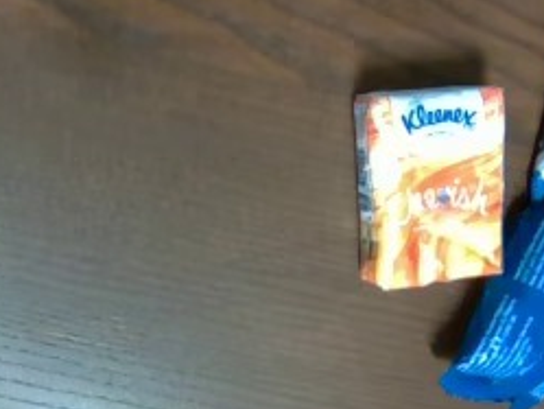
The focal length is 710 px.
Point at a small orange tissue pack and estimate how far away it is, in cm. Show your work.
Position in the image: (429, 132)
Edge pixels: (428, 91), (436, 281)
Span in the image = sqrt((436 - 428)^2 + (281 - 91)^2) = 190 px
True span ≈ 7.2 cm
Distance = focal length * true span / span in the image = 710 * 7.2 / 190 = 26.9 cm
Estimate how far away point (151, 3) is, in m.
0.26
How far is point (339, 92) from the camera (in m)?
0.28
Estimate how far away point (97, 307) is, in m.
0.28
